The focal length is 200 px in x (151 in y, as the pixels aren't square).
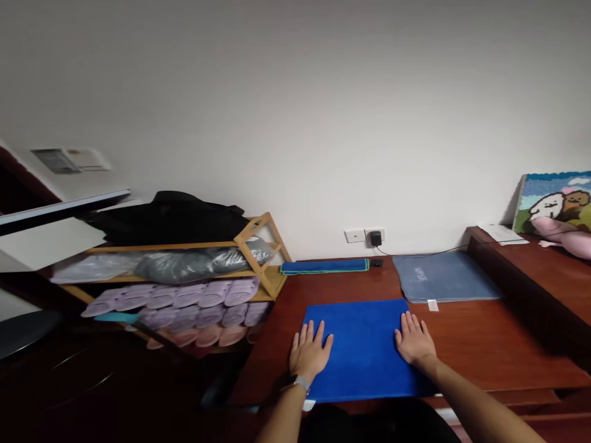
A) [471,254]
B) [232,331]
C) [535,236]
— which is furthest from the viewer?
[232,331]

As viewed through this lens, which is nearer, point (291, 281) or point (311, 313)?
point (311, 313)

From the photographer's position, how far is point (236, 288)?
910 millimetres

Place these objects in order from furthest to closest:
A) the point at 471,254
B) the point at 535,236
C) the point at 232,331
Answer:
the point at 232,331 → the point at 471,254 → the point at 535,236

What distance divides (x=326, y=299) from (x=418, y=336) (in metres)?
0.328

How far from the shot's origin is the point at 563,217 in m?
0.482

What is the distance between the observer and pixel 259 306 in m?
0.990

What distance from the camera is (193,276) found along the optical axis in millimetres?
786

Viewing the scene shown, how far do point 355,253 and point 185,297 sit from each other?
2.327ft

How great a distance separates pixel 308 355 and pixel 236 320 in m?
0.537

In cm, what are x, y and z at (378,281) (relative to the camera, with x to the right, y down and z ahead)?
(32.0, 31.9, 73.6)

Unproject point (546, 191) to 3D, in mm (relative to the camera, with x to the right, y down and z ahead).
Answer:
(889, -148, 468)

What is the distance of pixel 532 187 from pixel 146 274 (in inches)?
54.79

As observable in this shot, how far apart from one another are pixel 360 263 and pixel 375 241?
0.157 meters

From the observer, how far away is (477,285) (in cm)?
55.7

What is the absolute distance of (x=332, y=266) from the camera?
2.894 feet

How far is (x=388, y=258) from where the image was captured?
83.6cm

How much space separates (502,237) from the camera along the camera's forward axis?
0.565 m

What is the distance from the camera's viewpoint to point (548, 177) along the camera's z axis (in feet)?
1.476

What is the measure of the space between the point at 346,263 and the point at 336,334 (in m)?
0.367

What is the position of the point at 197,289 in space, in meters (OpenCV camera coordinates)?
(-0.367, 0.366, 0.984)

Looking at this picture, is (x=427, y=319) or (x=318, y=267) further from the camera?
(x=318, y=267)
